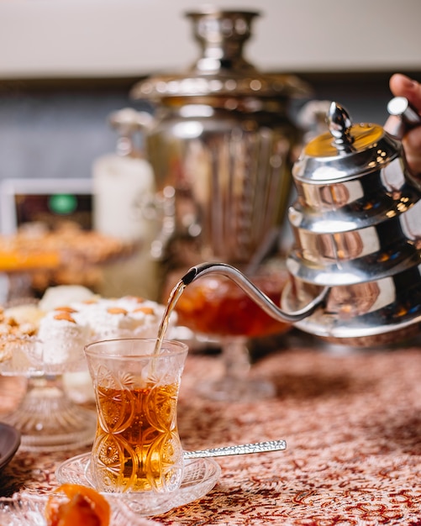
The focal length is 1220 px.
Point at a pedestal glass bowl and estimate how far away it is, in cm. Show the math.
Position in the image: (233, 328)
Edges: (226, 277), (238, 400)
Size in the image = √((238 - 226)² + (400 - 277)²) = 124 px
Actual size ≈ 11.2 cm
Distance = focal length × actual size / size in the image = 1220 × 11.2 / 124 = 110.2 cm
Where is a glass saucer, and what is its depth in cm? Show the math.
Position in the image: (148, 500)
Edges: (57, 480), (210, 488)
Size in the image = √((210 - 57)² + (488 - 480)²) = 153 px
Actual size ≈ 10.1 cm
Distance = focal length × actual size / size in the image = 1220 × 10.1 / 153 = 80.5 cm
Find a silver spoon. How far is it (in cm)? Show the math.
Position in the image: (238, 449)
Edges: (183, 455), (286, 444)
Size in the image = √((286 - 183)² + (455 - 444)²) = 104 px
Actual size ≈ 7.0 cm
Distance = focal length × actual size / size in the image = 1220 × 7.0 / 104 = 82.1 cm
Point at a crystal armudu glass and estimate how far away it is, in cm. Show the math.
Position in the image: (137, 414)
Edges: (135, 339), (137, 491)
Size in the image = √((137 - 135)² + (491 - 339)²) = 152 px
Actual size ≈ 10.0 cm
Distance = focal length × actual size / size in the image = 1220 × 10.0 / 152 = 80.3 cm
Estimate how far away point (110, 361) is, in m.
0.79
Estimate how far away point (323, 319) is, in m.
0.88
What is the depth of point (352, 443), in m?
0.95
